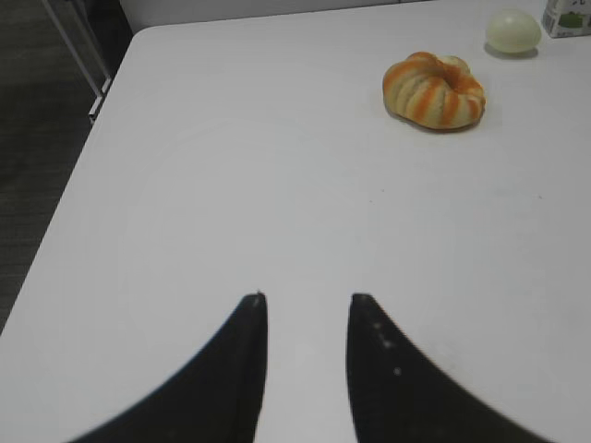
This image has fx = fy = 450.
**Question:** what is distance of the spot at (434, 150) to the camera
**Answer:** 0.418 meters

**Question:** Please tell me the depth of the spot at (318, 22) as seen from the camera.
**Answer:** 0.576 meters

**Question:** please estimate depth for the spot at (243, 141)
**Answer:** 0.457 meters

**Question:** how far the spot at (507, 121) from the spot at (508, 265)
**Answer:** 0.159 meters

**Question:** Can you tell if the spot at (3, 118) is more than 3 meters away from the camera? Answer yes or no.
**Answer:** no

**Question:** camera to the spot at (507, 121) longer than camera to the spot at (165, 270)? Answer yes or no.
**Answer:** yes

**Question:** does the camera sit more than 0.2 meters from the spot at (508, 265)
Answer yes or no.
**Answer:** yes

